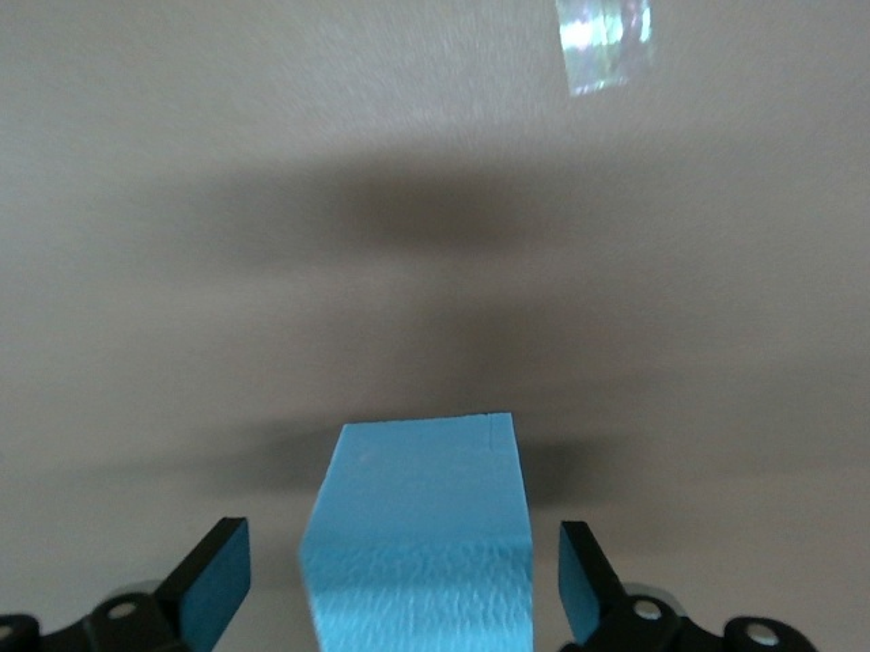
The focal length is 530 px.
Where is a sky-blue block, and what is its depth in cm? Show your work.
Pixel: (415, 556)
Opposite edges: (306, 533), (530, 533)
Span in the image = 530 − 306 = 224 px
True span ≈ 5.7 cm
Depth = focal length × true span ÷ span in the image = 530 × 5.7 ÷ 224 = 13.5 cm
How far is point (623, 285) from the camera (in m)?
0.170
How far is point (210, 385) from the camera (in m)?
0.187
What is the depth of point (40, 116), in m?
0.155
